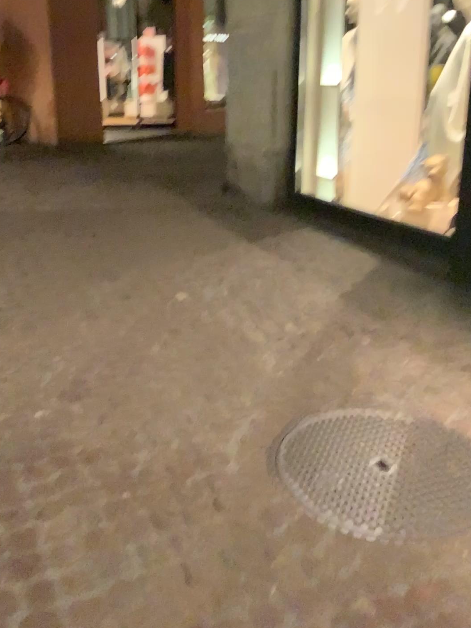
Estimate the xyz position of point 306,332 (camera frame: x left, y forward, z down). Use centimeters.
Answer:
(-34, 340, 9)

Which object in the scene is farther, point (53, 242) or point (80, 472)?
point (53, 242)

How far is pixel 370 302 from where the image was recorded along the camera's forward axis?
3.76m

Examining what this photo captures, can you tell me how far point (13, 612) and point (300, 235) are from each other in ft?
11.8

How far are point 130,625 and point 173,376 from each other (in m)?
1.30

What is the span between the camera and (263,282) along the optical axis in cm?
402

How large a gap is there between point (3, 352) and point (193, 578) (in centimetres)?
160

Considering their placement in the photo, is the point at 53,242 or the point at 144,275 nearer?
the point at 144,275

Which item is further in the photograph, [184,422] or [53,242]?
[53,242]

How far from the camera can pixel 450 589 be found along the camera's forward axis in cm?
189

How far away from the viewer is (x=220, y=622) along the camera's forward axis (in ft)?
5.78

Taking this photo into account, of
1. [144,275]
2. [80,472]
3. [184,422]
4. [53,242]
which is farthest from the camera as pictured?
[53,242]

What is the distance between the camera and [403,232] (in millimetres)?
4259

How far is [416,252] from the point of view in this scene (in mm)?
4174

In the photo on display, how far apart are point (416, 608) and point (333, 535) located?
1.04ft

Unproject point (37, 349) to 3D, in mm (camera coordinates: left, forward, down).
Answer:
(886, 3137, 158)

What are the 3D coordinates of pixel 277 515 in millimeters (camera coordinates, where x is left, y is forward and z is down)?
(-123, 2142, 600)

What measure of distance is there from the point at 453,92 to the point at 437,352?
1.35 metres

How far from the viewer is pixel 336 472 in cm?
236

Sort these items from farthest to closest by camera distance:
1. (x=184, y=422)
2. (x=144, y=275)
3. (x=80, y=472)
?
(x=144, y=275) > (x=184, y=422) > (x=80, y=472)

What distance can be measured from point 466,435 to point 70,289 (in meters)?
2.22

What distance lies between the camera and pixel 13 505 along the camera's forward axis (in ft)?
7.00

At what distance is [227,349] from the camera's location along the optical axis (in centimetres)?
320
